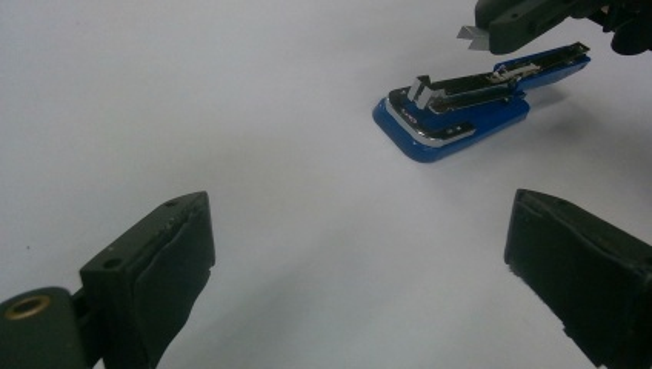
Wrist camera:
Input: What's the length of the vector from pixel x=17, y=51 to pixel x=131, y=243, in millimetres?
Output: 222 mm
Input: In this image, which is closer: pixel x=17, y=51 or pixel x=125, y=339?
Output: pixel x=125, y=339
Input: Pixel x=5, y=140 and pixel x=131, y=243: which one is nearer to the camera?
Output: pixel x=131, y=243
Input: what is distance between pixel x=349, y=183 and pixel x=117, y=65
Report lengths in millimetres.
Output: 168 mm
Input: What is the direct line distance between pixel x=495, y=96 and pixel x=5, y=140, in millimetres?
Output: 296 mm
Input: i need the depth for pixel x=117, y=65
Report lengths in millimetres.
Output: 214 mm
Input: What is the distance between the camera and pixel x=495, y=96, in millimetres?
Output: 242 mm
